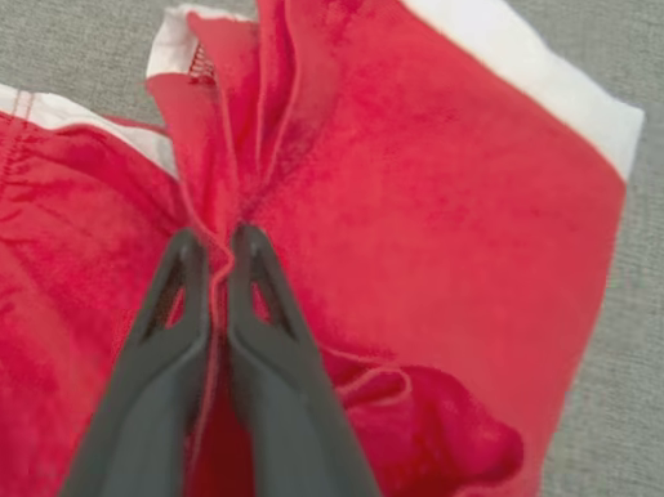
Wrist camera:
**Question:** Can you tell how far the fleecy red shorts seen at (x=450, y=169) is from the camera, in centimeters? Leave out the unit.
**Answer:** 15.4

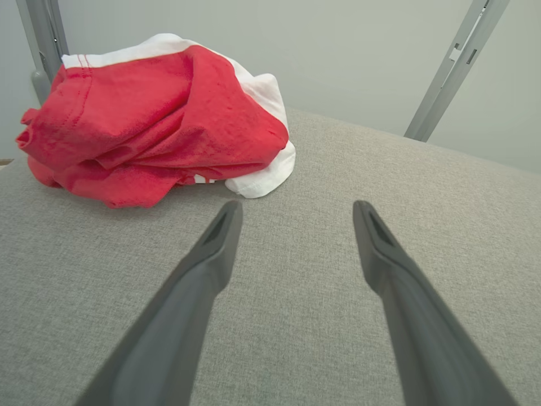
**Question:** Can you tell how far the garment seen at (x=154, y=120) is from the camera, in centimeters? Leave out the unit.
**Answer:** 20.9

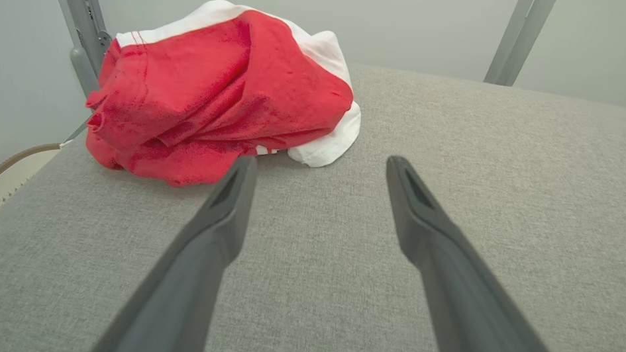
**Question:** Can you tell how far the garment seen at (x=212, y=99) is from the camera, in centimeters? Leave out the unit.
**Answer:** 23.0

